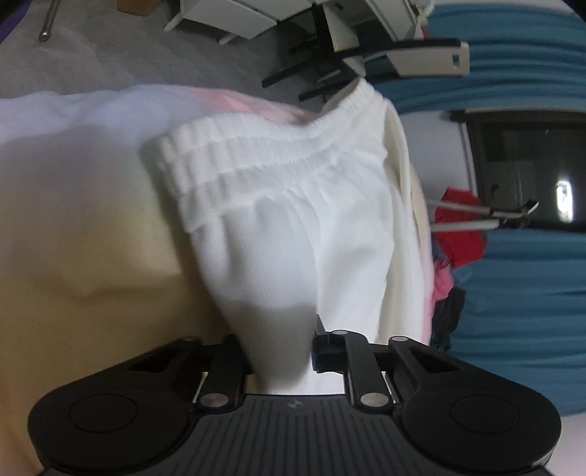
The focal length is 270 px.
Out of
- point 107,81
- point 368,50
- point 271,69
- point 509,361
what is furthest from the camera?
point 509,361

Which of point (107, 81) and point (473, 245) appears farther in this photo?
point (473, 245)

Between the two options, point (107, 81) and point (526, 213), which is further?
point (526, 213)

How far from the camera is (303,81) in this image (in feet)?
4.713

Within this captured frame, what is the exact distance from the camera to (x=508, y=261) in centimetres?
135.8

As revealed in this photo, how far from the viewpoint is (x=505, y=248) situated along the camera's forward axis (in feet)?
4.430

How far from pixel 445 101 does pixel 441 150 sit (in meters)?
0.331

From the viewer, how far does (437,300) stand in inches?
58.68

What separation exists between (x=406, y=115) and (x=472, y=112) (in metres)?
0.473

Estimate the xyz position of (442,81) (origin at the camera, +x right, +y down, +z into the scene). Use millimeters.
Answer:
(880, -1039, 1218)

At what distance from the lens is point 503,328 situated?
149.4 centimetres

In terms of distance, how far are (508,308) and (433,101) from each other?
4.773ft

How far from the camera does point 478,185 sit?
4.706ft

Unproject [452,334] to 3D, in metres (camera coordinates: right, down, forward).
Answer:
(1.170, 0.594, 1.748)

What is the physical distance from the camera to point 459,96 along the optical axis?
3.914ft

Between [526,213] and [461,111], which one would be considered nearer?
[526,213]

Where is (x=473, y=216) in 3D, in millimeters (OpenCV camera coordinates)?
(916, -198, 1184)

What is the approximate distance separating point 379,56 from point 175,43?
46.23 inches

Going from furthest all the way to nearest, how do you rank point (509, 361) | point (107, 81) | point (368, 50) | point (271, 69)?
point (509, 361) → point (271, 69) → point (368, 50) → point (107, 81)

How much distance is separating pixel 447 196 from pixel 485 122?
2.286 ft

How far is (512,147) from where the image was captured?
126.6 cm

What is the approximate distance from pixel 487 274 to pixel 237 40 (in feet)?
6.530

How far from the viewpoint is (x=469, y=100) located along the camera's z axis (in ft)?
3.855
